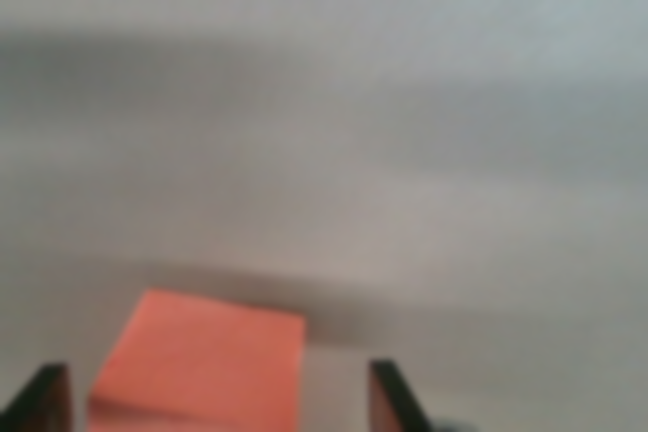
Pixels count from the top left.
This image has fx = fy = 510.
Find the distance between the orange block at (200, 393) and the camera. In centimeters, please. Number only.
14.3
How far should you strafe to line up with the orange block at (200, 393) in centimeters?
left: 0.5
